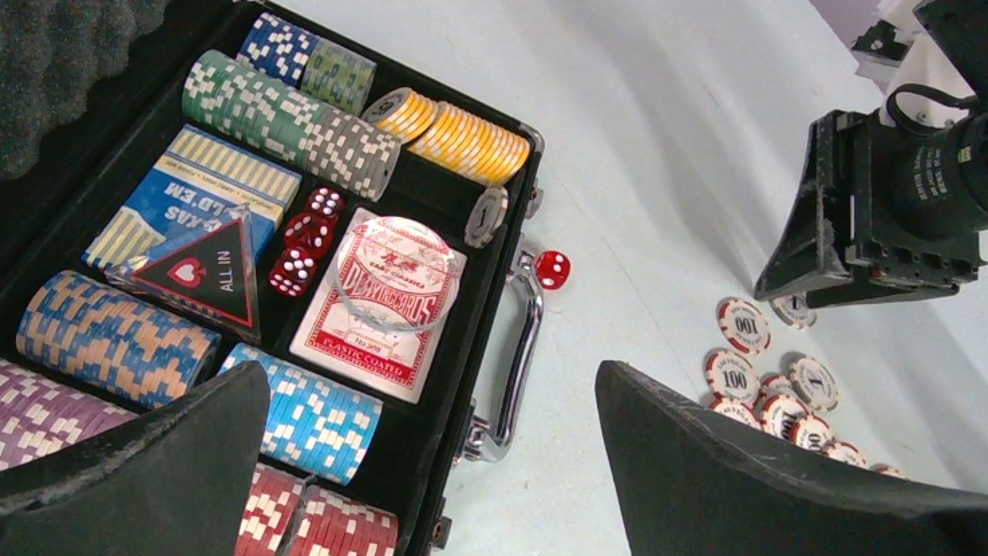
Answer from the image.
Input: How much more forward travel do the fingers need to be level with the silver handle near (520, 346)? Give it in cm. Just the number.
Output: 10.5
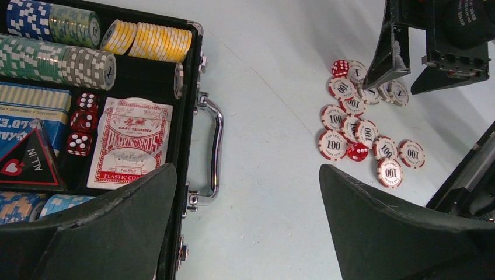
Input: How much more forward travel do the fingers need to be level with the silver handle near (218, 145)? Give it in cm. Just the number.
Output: 9.2
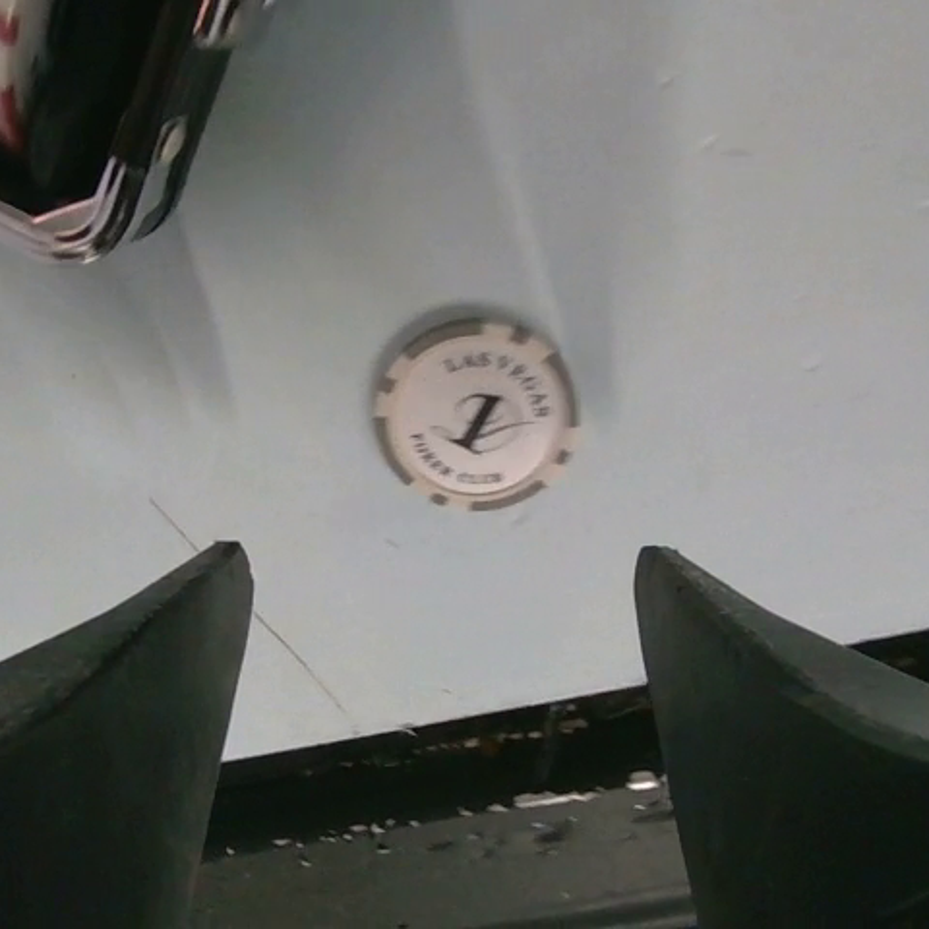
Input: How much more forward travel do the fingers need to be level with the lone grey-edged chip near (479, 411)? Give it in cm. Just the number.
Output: 3.2
